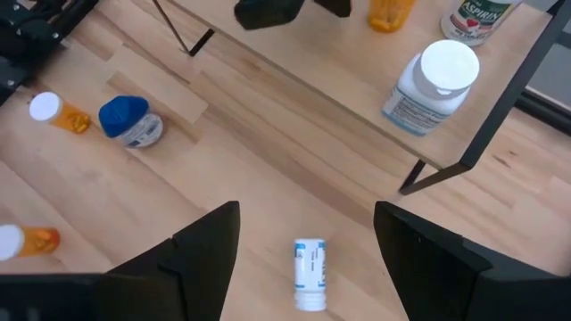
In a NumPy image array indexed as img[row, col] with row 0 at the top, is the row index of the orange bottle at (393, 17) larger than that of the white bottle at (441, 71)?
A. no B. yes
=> A.
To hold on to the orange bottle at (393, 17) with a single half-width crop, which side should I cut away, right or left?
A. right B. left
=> B.
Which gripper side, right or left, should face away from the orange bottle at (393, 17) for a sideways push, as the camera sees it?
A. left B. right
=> A.
